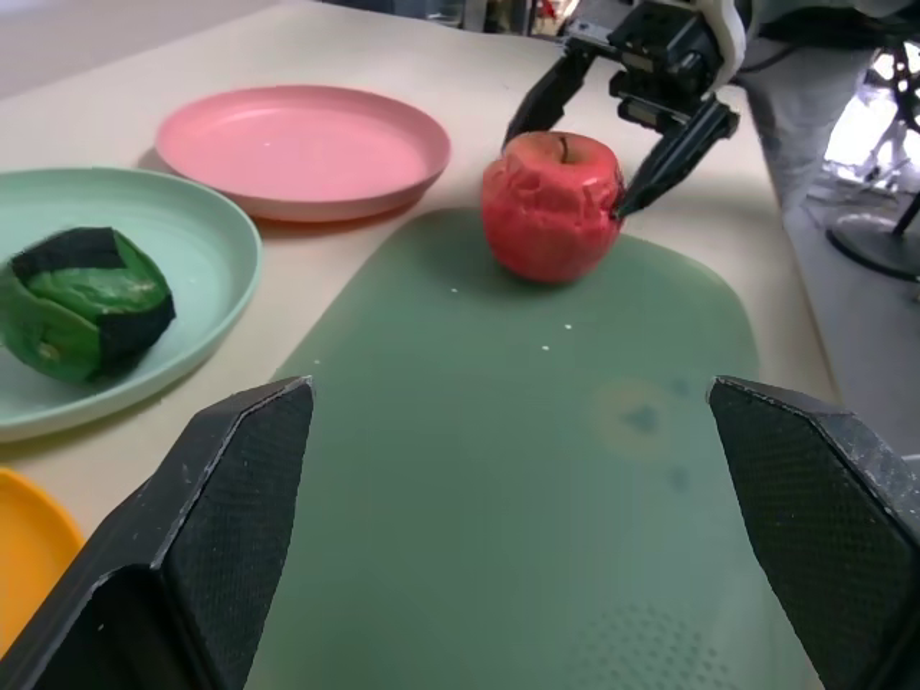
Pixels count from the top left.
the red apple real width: 6.4 centimeters.
